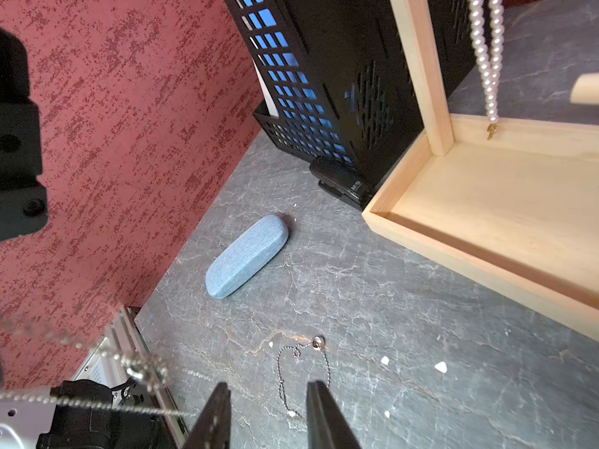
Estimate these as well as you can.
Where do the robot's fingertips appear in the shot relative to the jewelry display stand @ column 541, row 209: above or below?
The robot's fingertips appear below the jewelry display stand @ column 541, row 209 in the shot.

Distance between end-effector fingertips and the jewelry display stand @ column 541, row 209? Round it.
I'd put it at 32 cm.

